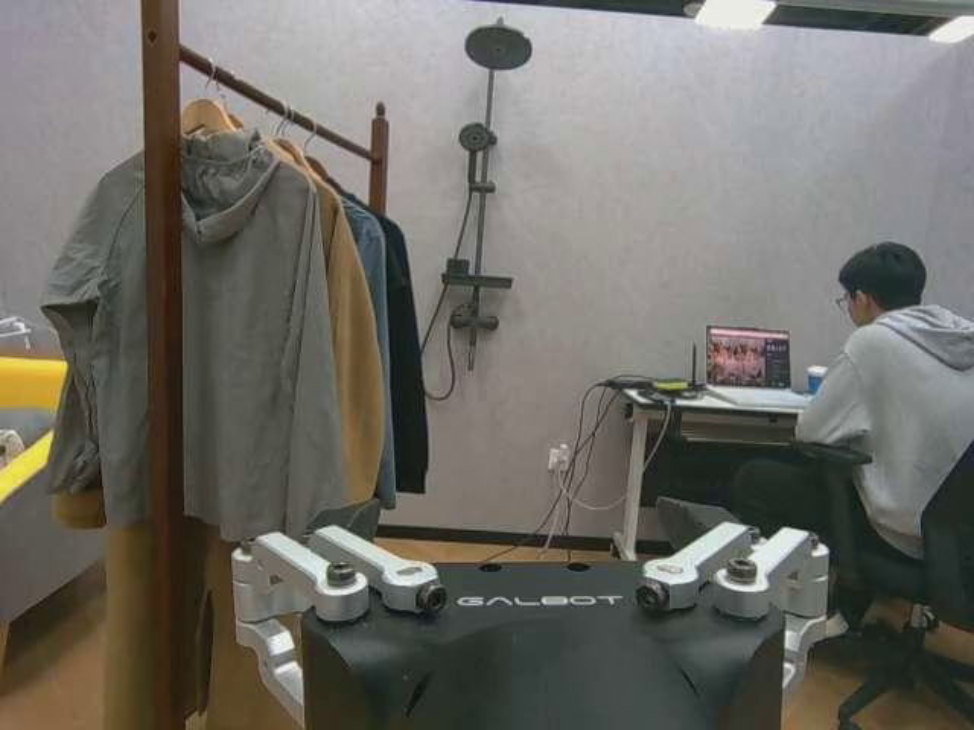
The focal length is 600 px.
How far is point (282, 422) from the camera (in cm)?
98.5
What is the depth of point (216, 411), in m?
0.99
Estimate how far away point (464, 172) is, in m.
2.37
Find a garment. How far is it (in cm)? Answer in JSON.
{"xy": [894, 399], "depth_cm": 150.2}
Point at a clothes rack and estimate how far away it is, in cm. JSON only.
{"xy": [163, 52], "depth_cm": 88.7}
